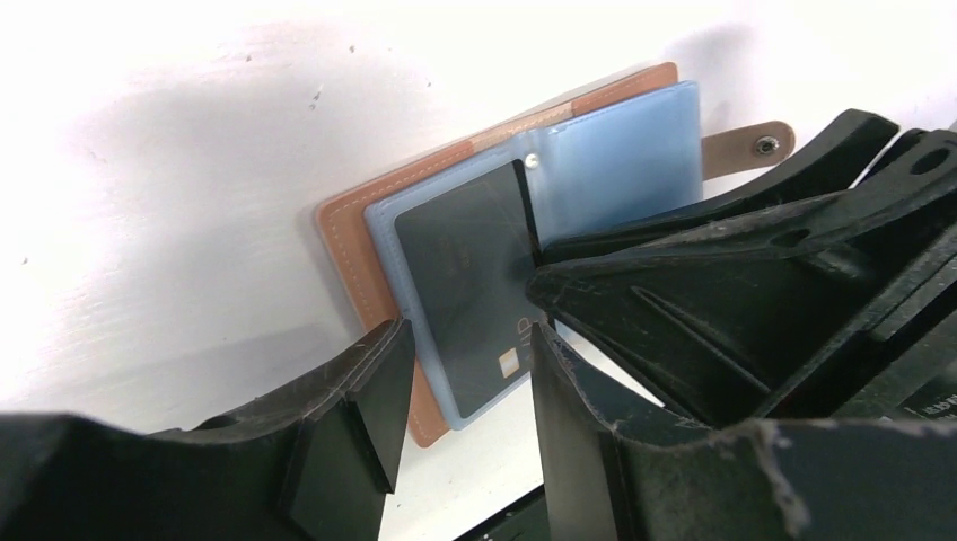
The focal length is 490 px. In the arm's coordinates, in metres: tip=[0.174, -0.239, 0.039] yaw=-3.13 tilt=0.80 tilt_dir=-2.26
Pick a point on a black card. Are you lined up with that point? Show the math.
Black card: at (463, 231)
Spot straight below the gripper: (435, 307)
Offset right in the picture ≈ 0.011 m
Offset up in the picture ≈ 0.025 m
Picture right, in the arm's axes = (cos(yaw), sin(yaw)) = (cos(-3.13), sin(-3.13)) = (-1.000, -0.012)
Picture up, in the arm's axes = (-sin(yaw), cos(yaw)) = (0.012, -1.000)
Move = offset right × picture right + offset up × picture up = 0.011 × (-1.000, -0.012) + 0.025 × (0.012, -1.000) = (-0.011, -0.025) m
Target = tip + move = (0.174, -0.239) + (-0.011, -0.025) = (0.163, -0.264) m
Length of the move = √((-0.011)² + (-0.025)²) = 0.027 m
Lined up (within 0.02 m)? 0.027 ≥ 0.02, so no
